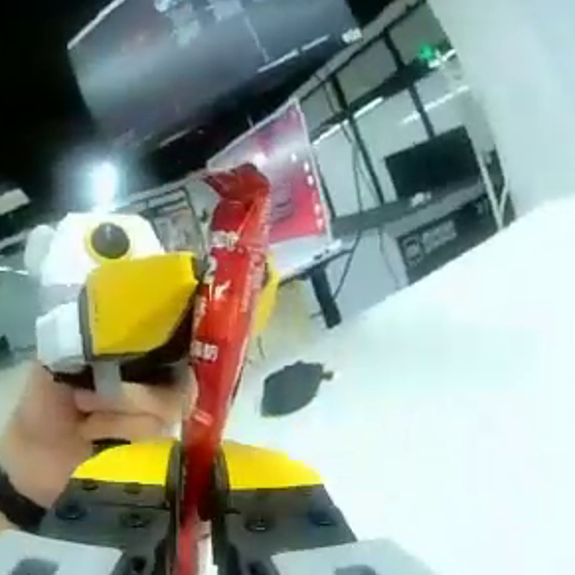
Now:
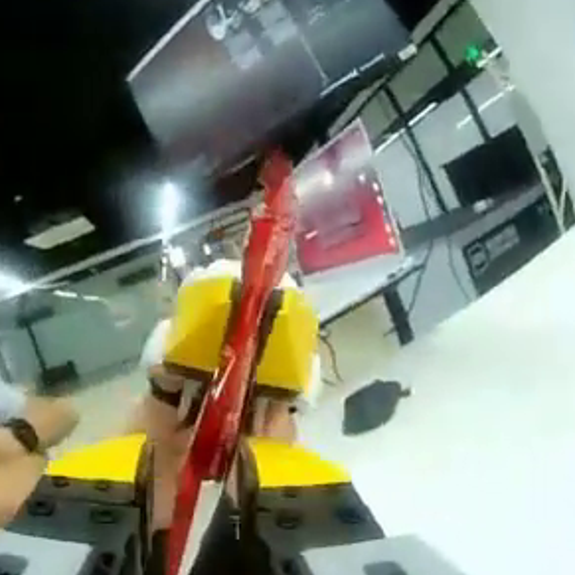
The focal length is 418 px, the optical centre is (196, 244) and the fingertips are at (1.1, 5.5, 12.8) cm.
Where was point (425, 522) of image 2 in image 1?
[366, 507]
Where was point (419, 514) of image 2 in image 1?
[357, 498]
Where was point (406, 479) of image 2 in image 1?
[329, 461]
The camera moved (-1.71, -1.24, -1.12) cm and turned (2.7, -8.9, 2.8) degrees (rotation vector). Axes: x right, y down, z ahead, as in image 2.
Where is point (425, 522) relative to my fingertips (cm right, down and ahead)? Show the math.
Match in image 1: (366, 507)
Lens distortion: too large to triangulate
Estimated depth ≈ 20.6 cm
Right of the camera ≈ 15.7 cm
Down from the camera ≈ 19.0 cm
From the fingertips = (right, down, depth) − fingertips = (15.7, 19.0, 20.6) − (1.1, 5.5, 12.8) = (14.6, 13.5, 7.8) cm
Is that point where the fingertips would close? no
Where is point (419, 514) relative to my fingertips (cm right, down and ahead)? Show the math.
Match in image 1: (357, 498)
Lens distortion: too large to triangulate
Estimated depth ≈ 21.9 cm
Right of the camera ≈ 15.9 cm
Down from the camera ≈ 19.2 cm
From the fingertips = (right, down, depth) − fingertips = (15.9, 19.2, 21.9) − (1.1, 5.5, 12.8) = (14.8, 13.7, 9.1) cm
Is that point where the fingertips would close? no
